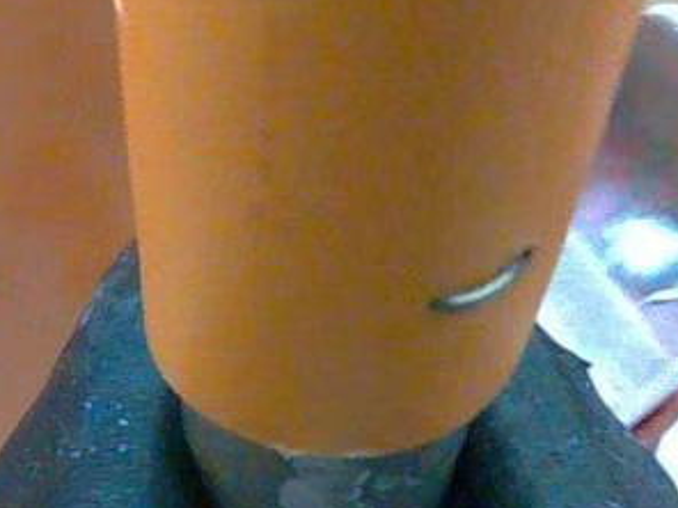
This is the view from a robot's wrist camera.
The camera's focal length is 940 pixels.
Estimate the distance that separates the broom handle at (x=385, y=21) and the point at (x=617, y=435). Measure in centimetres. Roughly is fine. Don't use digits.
four centimetres
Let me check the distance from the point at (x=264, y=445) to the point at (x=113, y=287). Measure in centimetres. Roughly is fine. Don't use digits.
two centimetres
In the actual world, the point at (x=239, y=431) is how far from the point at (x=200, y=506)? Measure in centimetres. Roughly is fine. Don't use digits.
one centimetre
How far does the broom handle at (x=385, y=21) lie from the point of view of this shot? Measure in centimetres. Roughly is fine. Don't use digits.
five centimetres
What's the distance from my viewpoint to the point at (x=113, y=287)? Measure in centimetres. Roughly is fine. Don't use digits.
eight centimetres
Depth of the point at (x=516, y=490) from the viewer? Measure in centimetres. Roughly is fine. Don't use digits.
seven centimetres
